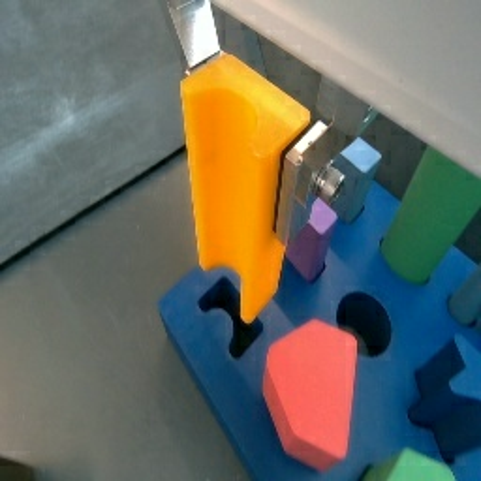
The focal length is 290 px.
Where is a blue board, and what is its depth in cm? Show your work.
Location: (421, 324)
Opposite edges: (215, 411), (446, 302)
Size in the image = √((446 − 215)² + (411 − 302)²) = 255 px
Actual size ≈ 19.9 cm
Distance = focal length × actual size / size in the image = 290 × 19.9 / 255 = 22.6 cm
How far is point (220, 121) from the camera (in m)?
0.131
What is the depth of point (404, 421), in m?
0.201
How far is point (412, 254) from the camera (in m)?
0.235
